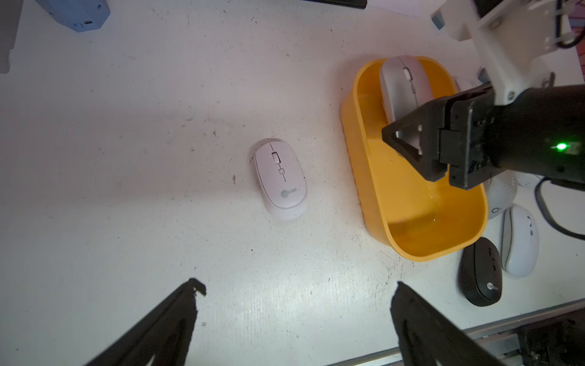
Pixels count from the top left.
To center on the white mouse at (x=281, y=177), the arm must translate left.
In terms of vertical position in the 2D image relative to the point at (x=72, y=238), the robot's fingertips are further down.
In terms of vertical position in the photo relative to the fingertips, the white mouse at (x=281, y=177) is further up.
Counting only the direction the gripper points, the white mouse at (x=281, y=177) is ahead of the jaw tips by 0.169 metres.
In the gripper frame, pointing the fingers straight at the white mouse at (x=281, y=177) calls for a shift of 0.014 metres to the left and 0.025 metres down.
